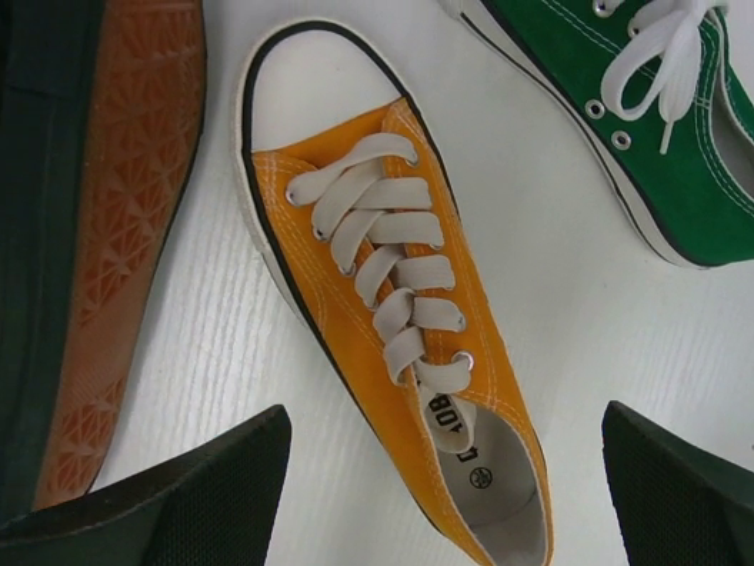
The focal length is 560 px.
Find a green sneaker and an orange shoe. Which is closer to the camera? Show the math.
Green sneaker: pixel (707, 186), depth: about 24.0 cm
Orange shoe: pixel (356, 227), depth: about 21.1 cm
Comparison: 21.1 < 24.0
Closer to the camera: orange shoe
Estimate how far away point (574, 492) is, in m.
0.313
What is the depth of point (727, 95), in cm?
22.8
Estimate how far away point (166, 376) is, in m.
0.258
